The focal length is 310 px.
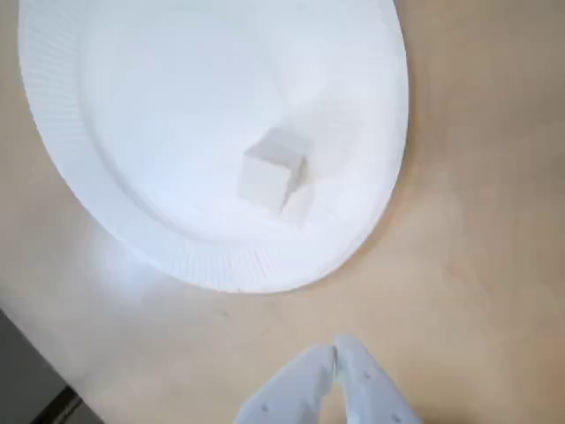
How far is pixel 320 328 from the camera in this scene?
0.673 ft

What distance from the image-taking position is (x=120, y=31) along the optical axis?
14.9 cm

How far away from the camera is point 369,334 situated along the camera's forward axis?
19.2 cm

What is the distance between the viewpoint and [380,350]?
0.194 m
